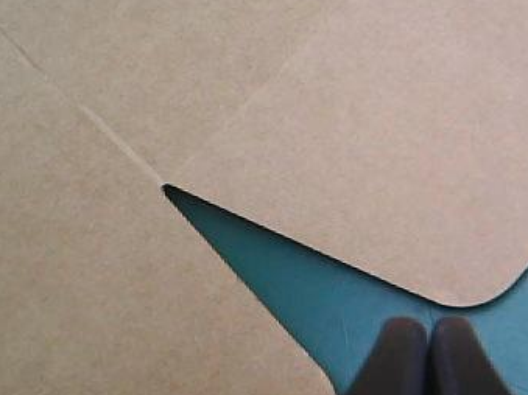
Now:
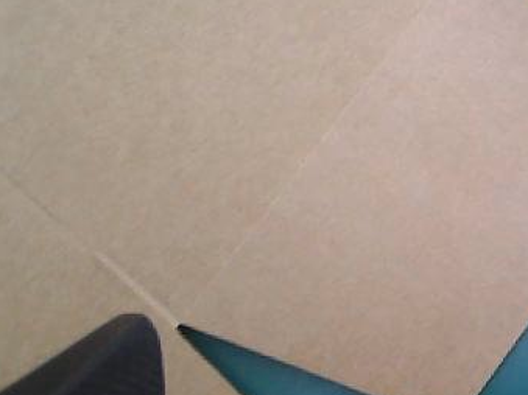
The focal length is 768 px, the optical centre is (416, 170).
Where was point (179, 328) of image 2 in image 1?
[165, 188]
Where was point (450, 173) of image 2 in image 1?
[494, 48]
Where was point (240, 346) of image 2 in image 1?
[232, 215]
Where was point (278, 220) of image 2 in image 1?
[291, 83]
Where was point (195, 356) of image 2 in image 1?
[180, 220]
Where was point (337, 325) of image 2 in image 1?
[348, 200]
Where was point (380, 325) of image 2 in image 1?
[400, 203]
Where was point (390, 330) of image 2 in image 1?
[410, 209]
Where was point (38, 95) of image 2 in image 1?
out of view
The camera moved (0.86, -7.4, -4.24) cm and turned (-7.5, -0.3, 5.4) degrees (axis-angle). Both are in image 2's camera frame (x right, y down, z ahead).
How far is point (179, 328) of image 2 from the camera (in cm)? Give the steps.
In image 1: (165, 188)
Lens distortion: small
Corrected for the turn = (165, 188) rotated by (7.5, 0.3, -5.4) degrees = (167, 111)
Parallax in y = 111 - 328 = -217 px
Pixels from centre = 111 - 170 = -59 px
Depth = (focal length * move down - pixels from centre * move ahead) / parallax = (768 * (-7.4) - (-59) * (-4.24)) / (-217) = (-5683.2 - 250.16) / (-217) = -5933.36 / (-217) = 27.3 cm
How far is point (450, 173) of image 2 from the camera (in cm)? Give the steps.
In image 1: (494, 48)
Lens distortion: small
Corrected for the turn = (494, 48) rotated by (7.5, 0.3, -5.4) degrees = (483, -65)
Parallax in y = -65 - 173 = -238 px
Pixels from centre = -65 - 170 = -235 px
Depth = (focal length * move down - pixels from centre * move ahead) / parallax = (768 * (-7.4) - (-235) * (-4.24)) / (-238) = (-5683.2 - 996.4) / (-238) = -6679.6 / (-238) = 28.1 cm
